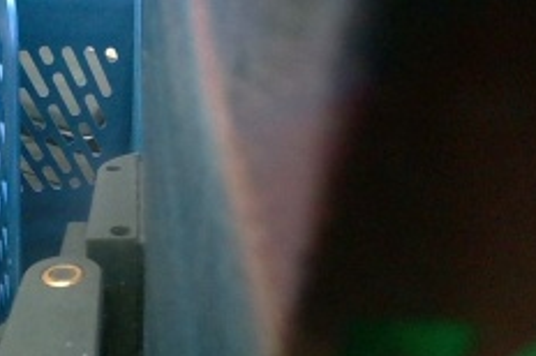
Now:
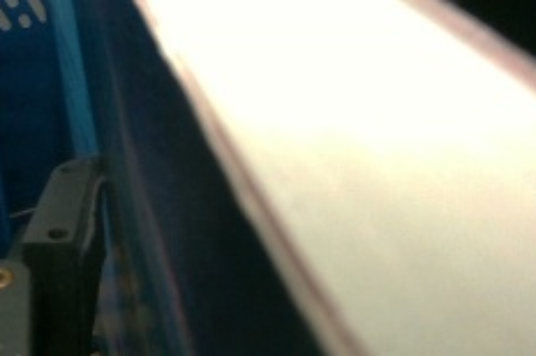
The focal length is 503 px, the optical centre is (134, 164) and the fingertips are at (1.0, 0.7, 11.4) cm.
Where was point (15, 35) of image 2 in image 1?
[63, 193]
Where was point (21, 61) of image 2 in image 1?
[67, 210]
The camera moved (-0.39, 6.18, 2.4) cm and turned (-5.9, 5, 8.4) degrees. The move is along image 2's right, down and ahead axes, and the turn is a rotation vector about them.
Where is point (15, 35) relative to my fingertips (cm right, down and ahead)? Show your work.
In image 1: (63, 193)
Lens distortion: small
Corrected for the turn = (63, 193) rotated by (5.9, -5, -8.4) degrees = (19, 155)
Disparity in y = 155 - 35 = 120 px
Pixels from centre = 155 - 164 = -9 px
Depth = (focal length * move down - pixels from centre * move ahead) / disparity = (503 * 6.18 - (-9) * 2.4) / 120 = (3108.54 - (-21.6)) / 120 = 3130.14 / 120 = 26.1 cm
Right of the camera = (x - centre x) * depth / focal length = (15 - 134) * 26.1 / 503 = -6.2 cm
Down from the camera = (y - centre y) * depth / focal length = (35 - 164) * 26.1 / 503 = -6.7 cm
Offset = (right, down, depth) - fingertips = (-6.2, -6.7, 26.1) - (1.0, 0.7, 11.4) = (-7.2, -7.4, 14.7) cm
If I closed now, would that point be between the fingertips? no
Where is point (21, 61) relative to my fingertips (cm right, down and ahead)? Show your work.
In image 1: (67, 210)
Lens distortion: small
Corrected for the turn = (67, 210) rotated by (5.9, -5, -8.4) degrees = (26, 171)
Disparity in y = 171 - 61 = 110 px
Pixels from centre = 171 - 164 = 7 px
Depth = (focal length * move down - pixels from centre * move ahead) / disparity = (503 * 6.18 - 7 * 2.4) / 110 = (3108.54 - 16.8) / 110 = 3091.74 / 110 = 28.1 cm
Right of the camera = (x - centre x) * depth / focal length = (21 - 134) * 28.1 / 503 = -6.3 cm
Down from the camera = (y - centre y) * depth / focal length = (61 - 164) * 28.1 / 503 = -5.8 cm
Offset = (right, down, depth) - fingertips = (-6.3, -5.8, 28.1) - (1.0, 0.7, 11.4) = (-7.3, -6.5, 16.7) cm
If I closed now, would that point be between the fingertips? no
